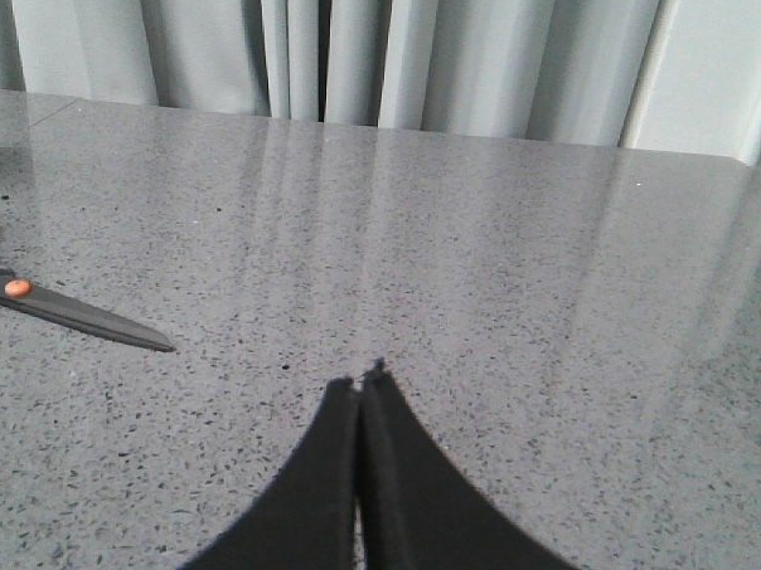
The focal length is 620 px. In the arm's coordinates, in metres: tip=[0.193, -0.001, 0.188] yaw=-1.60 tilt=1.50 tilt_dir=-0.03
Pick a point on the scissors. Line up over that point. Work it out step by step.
Scissors: pixel (32, 296)
Spot straight below the gripper: below the picture
Offset right in the picture ≈ -0.143 m
Offset up in the picture ≈ 0.154 m
Picture right, in the arm's axes = (cos(yaw), sin(yaw)) = (cos(-1.60), sin(-1.60)) = (-0.029, -1.000)
Picture up, in the arm's axes = (-sin(yaw), cos(yaw)) = (1.000, -0.029)
Move = offset right × picture right + offset up × picture up = -0.143 × (-0.029, -1.000) + 0.154 × (1.000, -0.029) = (0.158, 0.139) m
New position = tip + move = (0.193, -0.001) + (0.158, 0.139) = (0.351, 0.138) m
Distance to move = √(0.158² + 0.139²) = 0.210 m
Lined up before moving (within 0.02 m)? 0.210 ≥ 0.02, so no
